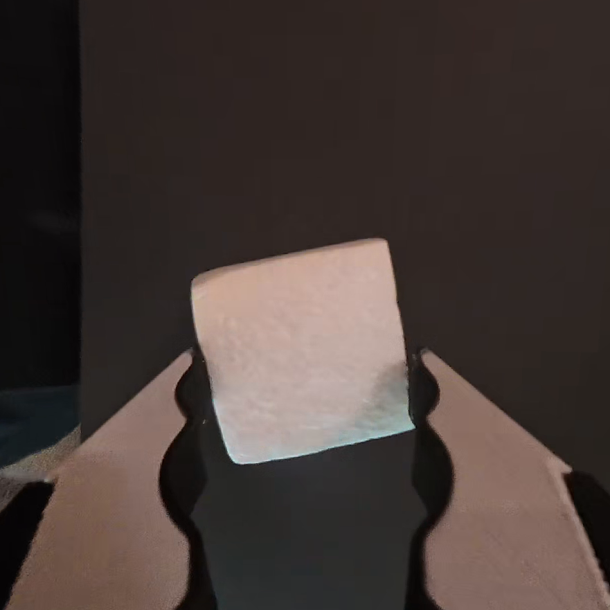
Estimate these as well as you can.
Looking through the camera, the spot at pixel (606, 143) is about 211 mm away.
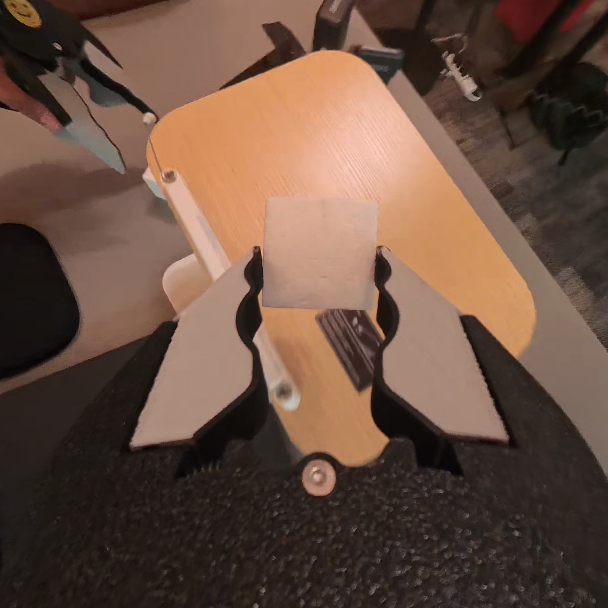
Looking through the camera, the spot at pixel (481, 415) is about 66 mm away.
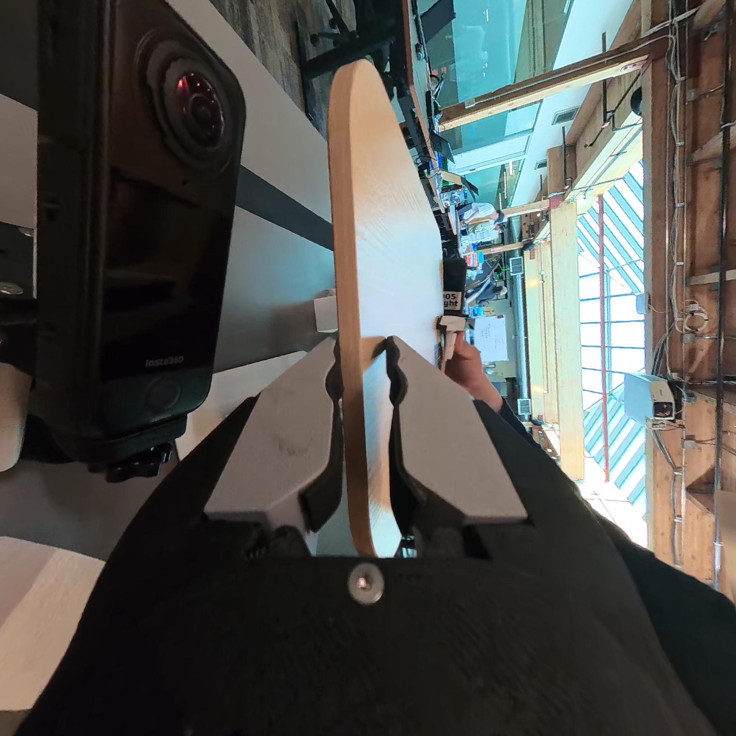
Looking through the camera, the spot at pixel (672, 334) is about 3579 mm away.
